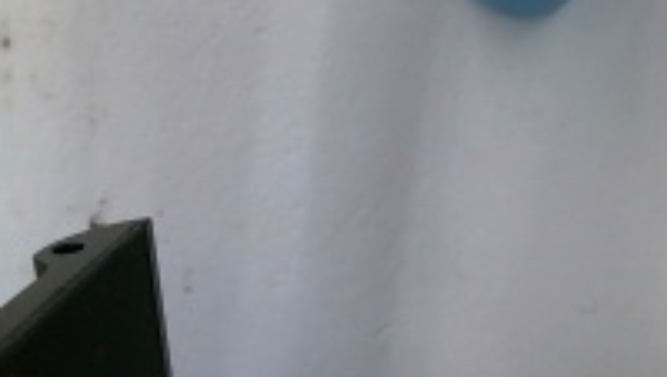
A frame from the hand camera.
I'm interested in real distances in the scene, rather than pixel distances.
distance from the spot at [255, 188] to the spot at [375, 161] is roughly 4.8 centimeters
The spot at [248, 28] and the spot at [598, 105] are 13.8 centimeters apart.
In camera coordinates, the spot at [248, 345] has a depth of 29.2 centimeters.
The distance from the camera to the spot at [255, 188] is 28.8 centimeters.
